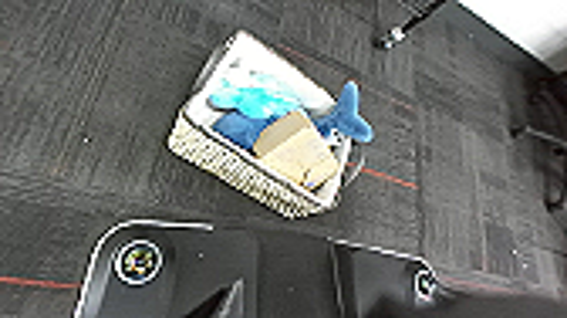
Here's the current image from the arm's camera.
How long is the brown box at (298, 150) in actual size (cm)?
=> 19.6
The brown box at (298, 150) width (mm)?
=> 118
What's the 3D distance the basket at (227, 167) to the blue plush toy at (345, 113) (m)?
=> 0.313
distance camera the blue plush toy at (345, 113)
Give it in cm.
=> 73.9
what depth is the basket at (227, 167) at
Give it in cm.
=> 68.1
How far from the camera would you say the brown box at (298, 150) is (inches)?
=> 25.9
